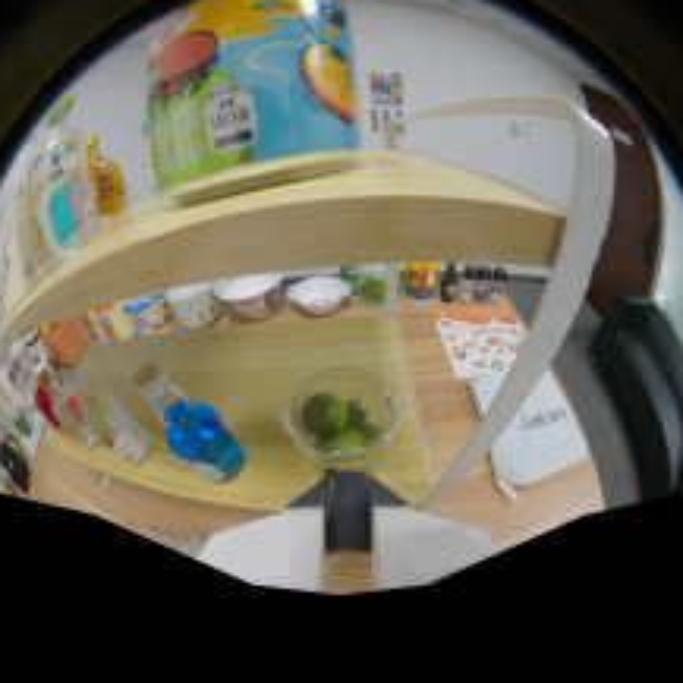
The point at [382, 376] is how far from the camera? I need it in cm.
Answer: 22.9 centimeters
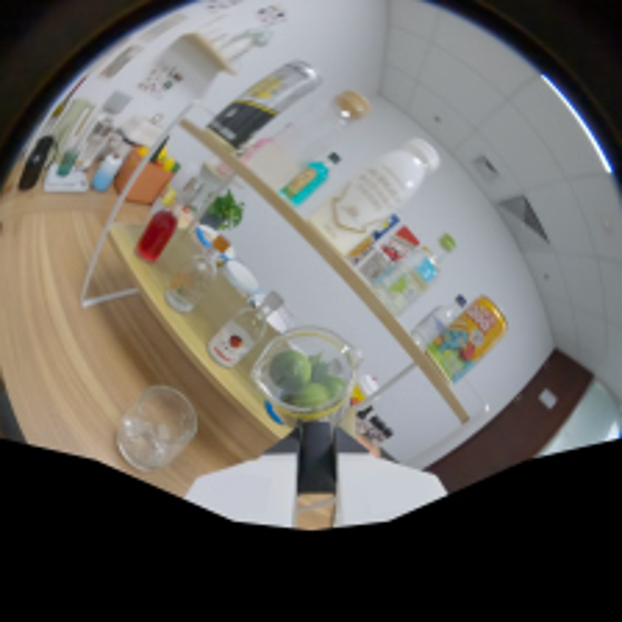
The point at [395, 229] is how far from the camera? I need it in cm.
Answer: 185.3 centimeters
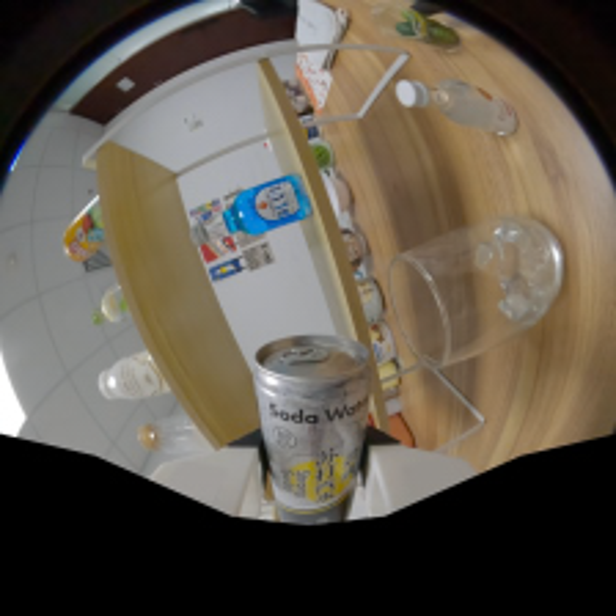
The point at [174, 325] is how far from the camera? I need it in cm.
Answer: 21.0 centimeters
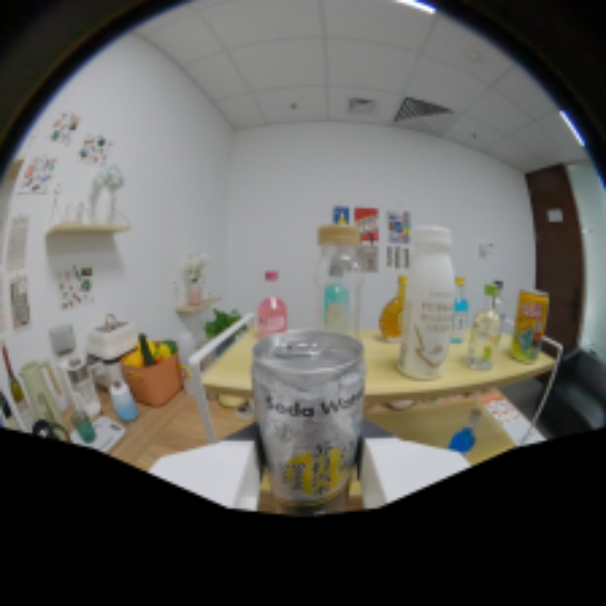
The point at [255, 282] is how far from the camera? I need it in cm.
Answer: 207.1 centimeters
